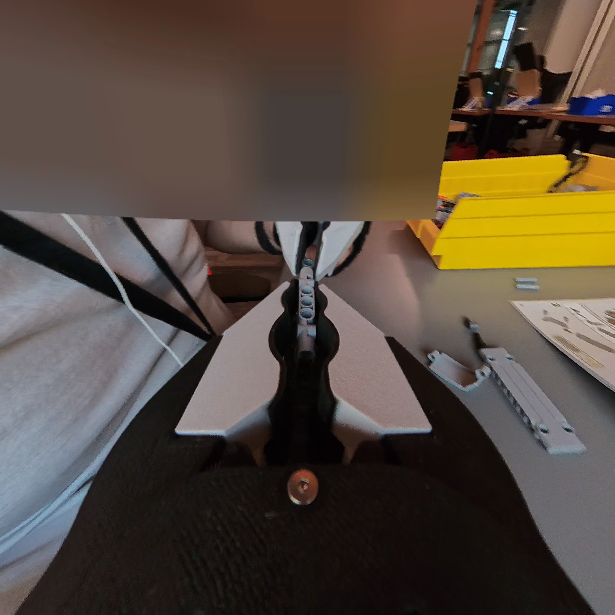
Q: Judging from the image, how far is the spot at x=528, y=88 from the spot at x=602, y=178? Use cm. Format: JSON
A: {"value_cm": 329.7}
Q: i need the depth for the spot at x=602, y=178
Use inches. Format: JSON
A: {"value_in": 15.8}
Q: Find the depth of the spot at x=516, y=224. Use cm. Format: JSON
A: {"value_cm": 31.1}
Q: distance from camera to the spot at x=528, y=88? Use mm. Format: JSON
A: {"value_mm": 2495}
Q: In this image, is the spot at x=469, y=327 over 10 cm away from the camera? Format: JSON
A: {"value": true}
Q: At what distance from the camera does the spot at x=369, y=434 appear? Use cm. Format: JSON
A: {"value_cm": 6.5}
